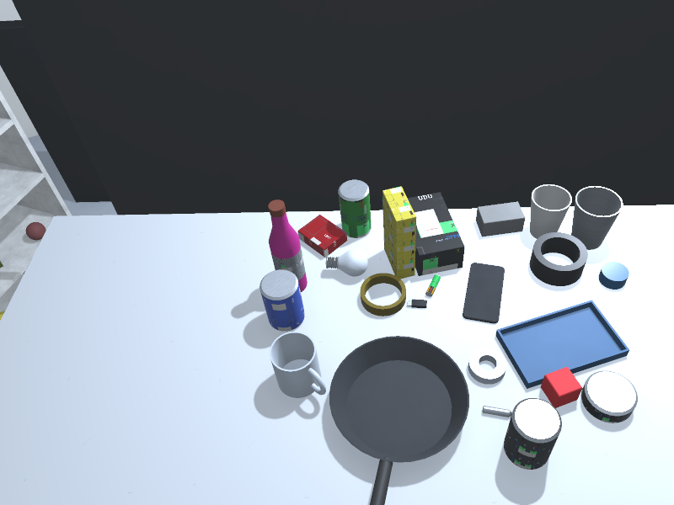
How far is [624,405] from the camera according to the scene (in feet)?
3.317

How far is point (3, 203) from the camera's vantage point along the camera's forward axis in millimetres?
2053

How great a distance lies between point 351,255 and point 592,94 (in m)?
0.725

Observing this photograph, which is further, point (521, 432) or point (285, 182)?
point (285, 182)

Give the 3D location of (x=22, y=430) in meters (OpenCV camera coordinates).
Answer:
(-0.574, 0.325, 1.108)

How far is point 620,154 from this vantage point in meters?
1.581

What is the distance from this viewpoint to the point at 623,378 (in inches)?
41.07

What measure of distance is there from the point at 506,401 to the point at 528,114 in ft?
2.513

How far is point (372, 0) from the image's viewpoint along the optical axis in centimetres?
130.9

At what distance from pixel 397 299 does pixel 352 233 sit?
0.195 m

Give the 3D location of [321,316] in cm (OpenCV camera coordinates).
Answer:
(-3.1, 12.8, 122.4)

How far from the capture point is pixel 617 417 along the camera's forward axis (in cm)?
100.7

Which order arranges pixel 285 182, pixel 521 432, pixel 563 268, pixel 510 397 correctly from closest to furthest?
pixel 521 432 < pixel 510 397 < pixel 563 268 < pixel 285 182

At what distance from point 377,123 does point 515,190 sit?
0.448 meters

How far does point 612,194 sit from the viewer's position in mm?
1236

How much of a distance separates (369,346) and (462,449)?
240 mm

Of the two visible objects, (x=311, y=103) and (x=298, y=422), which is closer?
(x=298, y=422)

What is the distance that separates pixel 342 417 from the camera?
105.4 centimetres

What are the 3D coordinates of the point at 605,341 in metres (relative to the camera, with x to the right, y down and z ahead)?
(0.499, 0.165, 1.131)

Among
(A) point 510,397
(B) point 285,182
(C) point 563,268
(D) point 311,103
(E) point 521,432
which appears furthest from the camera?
(B) point 285,182

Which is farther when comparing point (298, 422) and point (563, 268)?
point (563, 268)

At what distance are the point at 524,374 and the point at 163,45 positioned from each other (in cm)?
107.0

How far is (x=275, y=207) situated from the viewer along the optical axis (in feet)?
3.641
